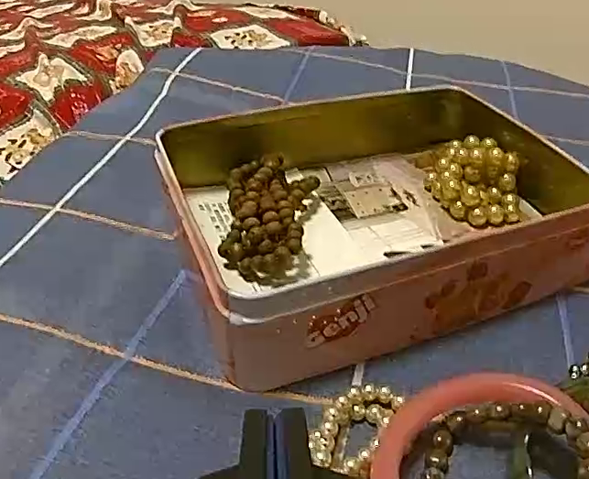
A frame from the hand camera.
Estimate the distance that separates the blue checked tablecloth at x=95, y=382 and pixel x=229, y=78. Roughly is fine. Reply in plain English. Just about 30 cm.
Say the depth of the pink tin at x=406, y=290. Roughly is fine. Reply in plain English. About 21 cm.
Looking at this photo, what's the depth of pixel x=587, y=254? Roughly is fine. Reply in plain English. It's 25 cm away.
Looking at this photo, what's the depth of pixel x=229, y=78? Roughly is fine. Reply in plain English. 44 cm, roughly.
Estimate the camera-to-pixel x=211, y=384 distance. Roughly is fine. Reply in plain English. Looks like 21 cm.
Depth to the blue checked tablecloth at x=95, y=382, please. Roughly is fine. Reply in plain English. That's 21 cm.
